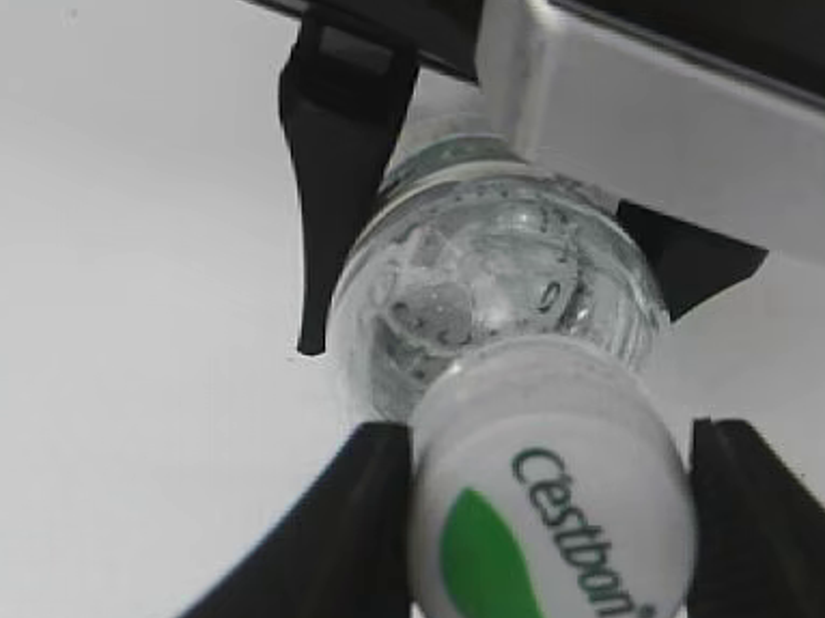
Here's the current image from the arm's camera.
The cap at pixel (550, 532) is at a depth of 105 millimetres.
